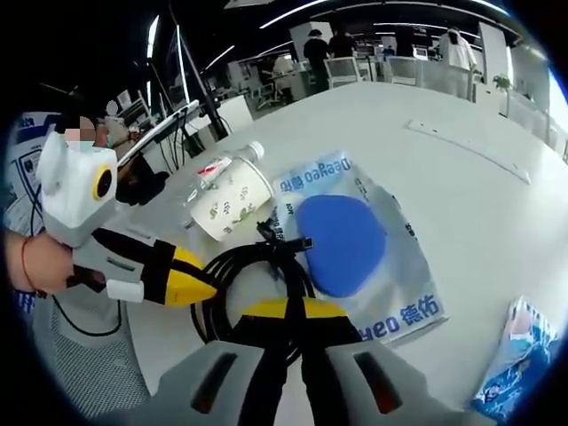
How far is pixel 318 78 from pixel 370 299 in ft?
10.369

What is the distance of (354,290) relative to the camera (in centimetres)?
12.4

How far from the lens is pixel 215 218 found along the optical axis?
6.91 inches

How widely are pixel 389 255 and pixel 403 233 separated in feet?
0.075

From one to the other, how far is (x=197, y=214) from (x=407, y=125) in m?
0.400

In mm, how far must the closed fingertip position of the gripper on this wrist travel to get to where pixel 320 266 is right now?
26

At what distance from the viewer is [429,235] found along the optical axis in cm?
14.1

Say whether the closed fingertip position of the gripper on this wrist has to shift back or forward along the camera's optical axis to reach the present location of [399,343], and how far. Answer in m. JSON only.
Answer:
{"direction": "back", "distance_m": 0.040}

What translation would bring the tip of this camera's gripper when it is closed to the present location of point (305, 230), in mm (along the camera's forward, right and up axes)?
(48, 2, 42)

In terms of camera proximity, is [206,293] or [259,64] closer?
[206,293]

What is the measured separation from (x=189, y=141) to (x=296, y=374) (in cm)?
186.4

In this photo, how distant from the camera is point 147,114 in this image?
9.791ft

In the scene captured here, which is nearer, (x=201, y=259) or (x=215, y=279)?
(x=215, y=279)

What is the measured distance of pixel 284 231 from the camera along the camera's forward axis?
188 millimetres

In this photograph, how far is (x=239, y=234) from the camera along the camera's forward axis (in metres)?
0.208

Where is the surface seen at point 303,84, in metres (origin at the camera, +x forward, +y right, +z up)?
(3.194, 0.249, 2.744)

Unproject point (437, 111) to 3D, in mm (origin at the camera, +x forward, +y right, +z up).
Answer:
(334, 397, 288)

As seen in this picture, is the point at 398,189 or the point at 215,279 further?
the point at 398,189

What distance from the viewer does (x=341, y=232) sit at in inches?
6.34

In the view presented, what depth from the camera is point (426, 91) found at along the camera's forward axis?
495 millimetres

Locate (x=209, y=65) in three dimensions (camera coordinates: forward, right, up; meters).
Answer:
(3.537, -2.307, 4.211)

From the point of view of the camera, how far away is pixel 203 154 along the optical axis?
0.468m

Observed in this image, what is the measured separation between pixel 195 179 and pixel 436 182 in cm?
31.8

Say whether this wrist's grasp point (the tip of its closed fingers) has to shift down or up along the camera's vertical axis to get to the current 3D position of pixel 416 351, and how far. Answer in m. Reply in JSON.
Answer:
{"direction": "down", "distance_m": 0.040}

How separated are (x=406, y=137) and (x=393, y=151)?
0.066 meters

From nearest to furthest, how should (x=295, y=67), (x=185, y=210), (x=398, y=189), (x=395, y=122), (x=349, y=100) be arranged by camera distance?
(x=398, y=189) < (x=185, y=210) < (x=395, y=122) < (x=349, y=100) < (x=295, y=67)

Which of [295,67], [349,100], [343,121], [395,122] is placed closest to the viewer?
[395,122]
